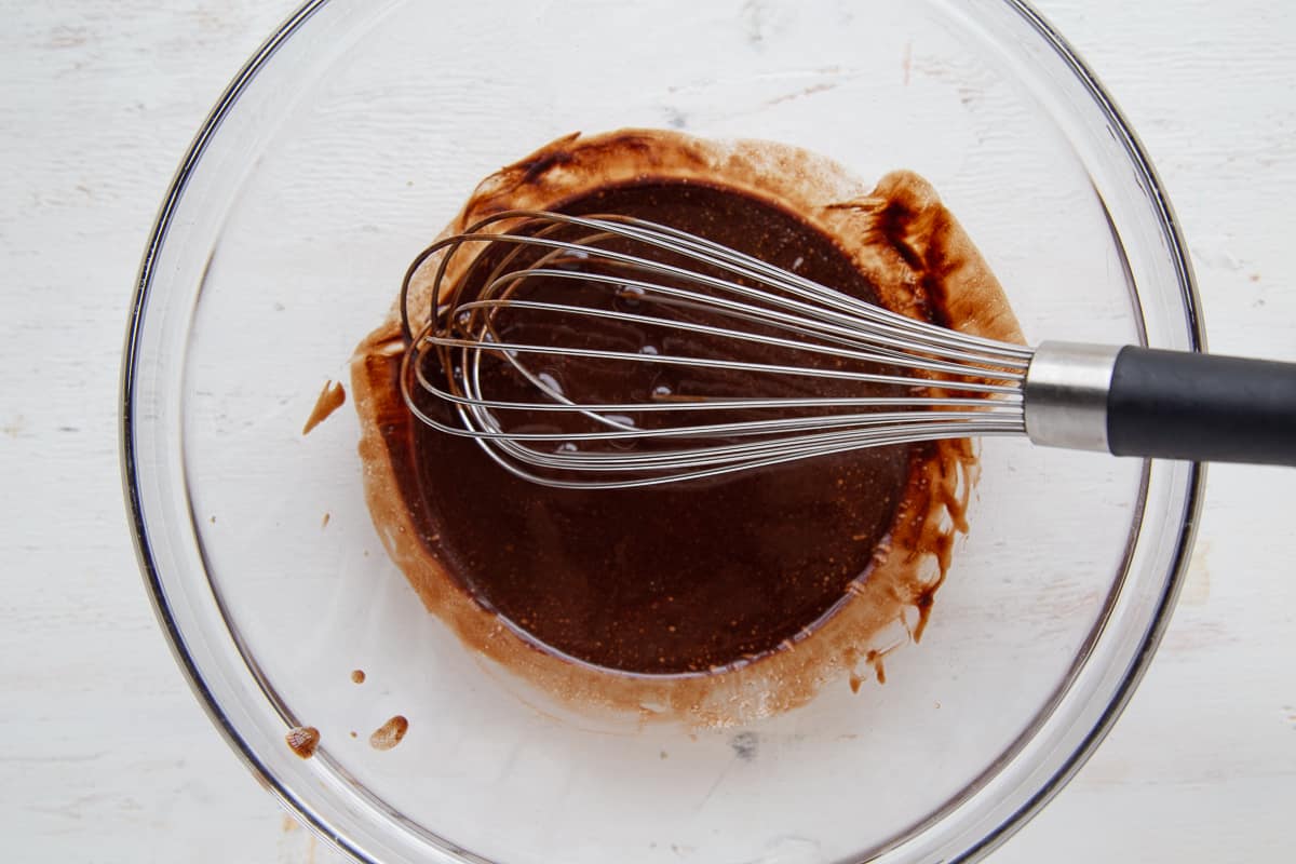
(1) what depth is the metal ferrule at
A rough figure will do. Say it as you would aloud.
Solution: twenty-seven centimetres
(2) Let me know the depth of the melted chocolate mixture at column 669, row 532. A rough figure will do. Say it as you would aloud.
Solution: thirty-seven centimetres
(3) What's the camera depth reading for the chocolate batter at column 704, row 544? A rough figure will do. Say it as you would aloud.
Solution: thirty-seven centimetres
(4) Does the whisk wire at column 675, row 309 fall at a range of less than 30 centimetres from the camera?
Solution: no
